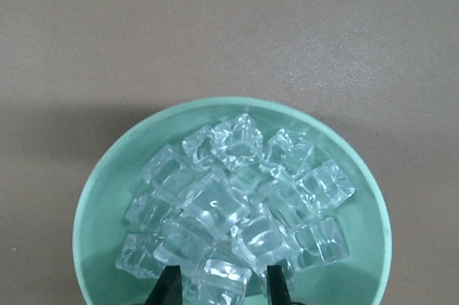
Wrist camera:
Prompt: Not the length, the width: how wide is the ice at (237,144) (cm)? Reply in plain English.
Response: The ice at (237,144) is approximately 2.4 centimetres in width.

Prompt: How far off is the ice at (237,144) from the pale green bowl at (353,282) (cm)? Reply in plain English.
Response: The vector from the pale green bowl at (353,282) to the ice at (237,144) has a length of 8.2 centimetres.

